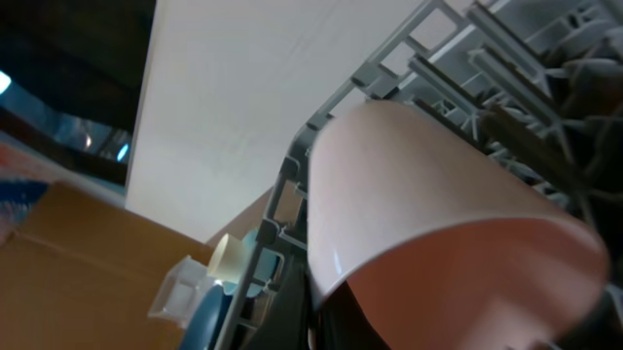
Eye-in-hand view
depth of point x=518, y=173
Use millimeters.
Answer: I'd estimate 206 millimeters.
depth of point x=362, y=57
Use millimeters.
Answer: I'd estimate 465 millimeters.
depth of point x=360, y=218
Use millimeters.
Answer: I'd estimate 78 millimeters.
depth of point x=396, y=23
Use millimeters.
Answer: I'd estimate 413 millimeters.
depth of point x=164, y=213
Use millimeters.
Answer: I'd estimate 1192 millimeters.
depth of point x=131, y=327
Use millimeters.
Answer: I'd estimate 1118 millimeters.
